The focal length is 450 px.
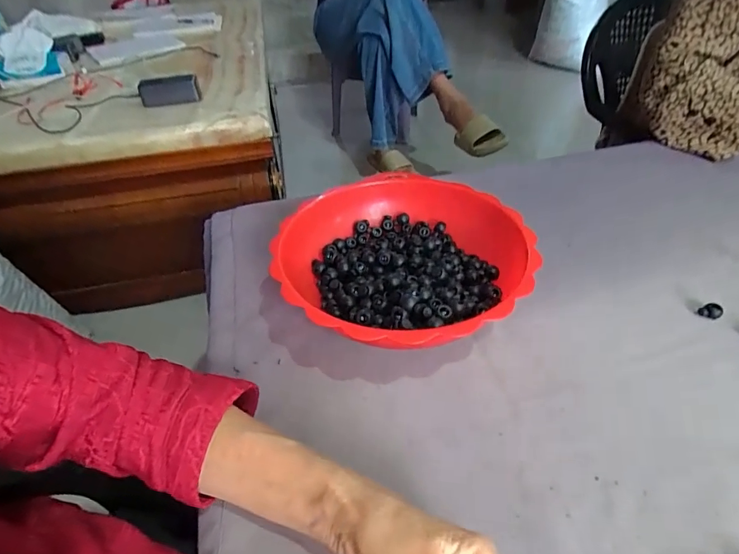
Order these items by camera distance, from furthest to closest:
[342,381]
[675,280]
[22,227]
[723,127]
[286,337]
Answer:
[22,227], [723,127], [675,280], [286,337], [342,381]

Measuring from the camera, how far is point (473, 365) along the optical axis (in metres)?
0.394

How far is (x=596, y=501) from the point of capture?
1.010ft

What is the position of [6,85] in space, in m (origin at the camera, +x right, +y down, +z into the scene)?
(-1.007, -0.531, 1.240)

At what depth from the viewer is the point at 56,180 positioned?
106.0 centimetres

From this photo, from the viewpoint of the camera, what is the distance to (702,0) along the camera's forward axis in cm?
64.7

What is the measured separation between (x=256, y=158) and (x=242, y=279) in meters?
0.631

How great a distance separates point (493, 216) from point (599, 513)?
0.288 m

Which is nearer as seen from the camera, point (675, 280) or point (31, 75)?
point (675, 280)

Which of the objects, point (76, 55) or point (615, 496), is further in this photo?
point (76, 55)

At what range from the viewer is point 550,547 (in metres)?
0.290

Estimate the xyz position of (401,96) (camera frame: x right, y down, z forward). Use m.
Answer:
(0.121, -0.673, 1.669)

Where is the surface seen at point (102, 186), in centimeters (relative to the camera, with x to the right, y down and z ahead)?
(-64.4, -21.9, 107.7)

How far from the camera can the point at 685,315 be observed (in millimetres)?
441

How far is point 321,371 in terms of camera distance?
402 millimetres

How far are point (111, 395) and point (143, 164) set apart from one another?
901 millimetres

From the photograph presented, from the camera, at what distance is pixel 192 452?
0.286 meters

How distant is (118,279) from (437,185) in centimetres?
100.4

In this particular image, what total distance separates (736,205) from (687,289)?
0.236 m

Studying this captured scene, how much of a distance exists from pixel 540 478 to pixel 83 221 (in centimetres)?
118.3

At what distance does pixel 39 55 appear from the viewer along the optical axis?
1276mm

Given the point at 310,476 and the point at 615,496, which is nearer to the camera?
the point at 310,476

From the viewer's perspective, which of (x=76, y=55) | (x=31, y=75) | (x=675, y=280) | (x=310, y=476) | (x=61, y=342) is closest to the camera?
(x=310, y=476)
